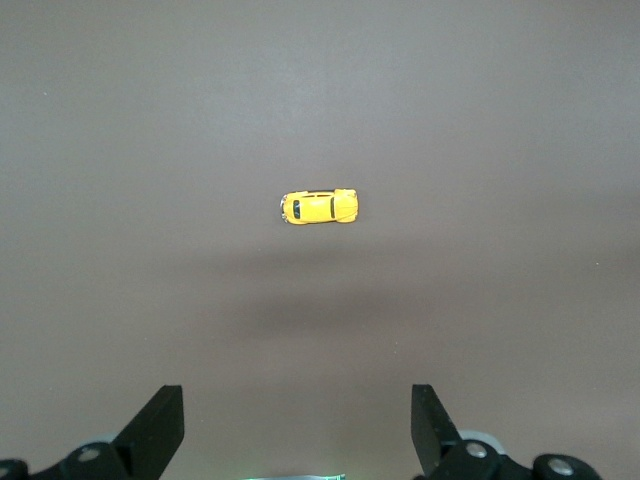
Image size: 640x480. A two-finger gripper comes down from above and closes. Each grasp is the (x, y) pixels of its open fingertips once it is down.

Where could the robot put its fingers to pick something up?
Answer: [[318, 184], [319, 227]]

